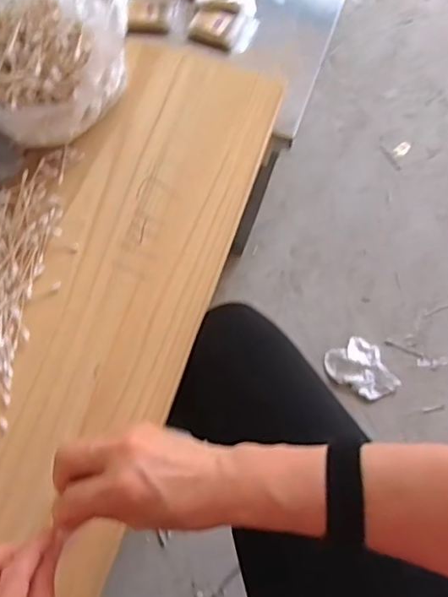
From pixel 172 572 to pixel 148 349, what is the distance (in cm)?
54.3

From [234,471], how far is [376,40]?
3.950 feet

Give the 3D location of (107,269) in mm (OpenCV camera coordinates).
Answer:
(-128, -32, 584)

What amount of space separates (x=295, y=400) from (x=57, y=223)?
0.313 m

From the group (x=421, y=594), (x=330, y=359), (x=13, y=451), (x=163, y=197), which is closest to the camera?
(x=421, y=594)

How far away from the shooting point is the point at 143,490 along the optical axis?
13.80 inches

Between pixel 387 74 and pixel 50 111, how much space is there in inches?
38.38

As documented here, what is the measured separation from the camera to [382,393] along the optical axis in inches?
40.80

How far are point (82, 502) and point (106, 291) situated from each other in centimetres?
25.9

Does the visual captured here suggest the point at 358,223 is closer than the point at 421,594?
No

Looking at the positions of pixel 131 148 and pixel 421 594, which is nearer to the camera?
pixel 421 594

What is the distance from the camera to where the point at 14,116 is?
50.9 cm

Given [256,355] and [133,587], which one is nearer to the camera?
[256,355]

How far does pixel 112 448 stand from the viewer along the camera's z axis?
0.361 m

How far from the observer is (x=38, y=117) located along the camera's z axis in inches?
20.11

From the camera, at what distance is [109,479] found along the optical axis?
0.352 m

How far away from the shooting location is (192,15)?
737 millimetres

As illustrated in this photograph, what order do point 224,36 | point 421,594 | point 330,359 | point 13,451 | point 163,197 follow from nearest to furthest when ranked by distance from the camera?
point 421,594, point 13,451, point 163,197, point 224,36, point 330,359

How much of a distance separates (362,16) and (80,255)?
3.497 ft

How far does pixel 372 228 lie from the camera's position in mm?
1133

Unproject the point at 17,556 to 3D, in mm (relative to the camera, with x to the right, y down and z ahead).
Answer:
(-135, 165, 359)

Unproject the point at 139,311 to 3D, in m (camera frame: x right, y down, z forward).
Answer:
(-0.091, 0.012, 0.572)

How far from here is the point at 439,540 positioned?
34.1 cm
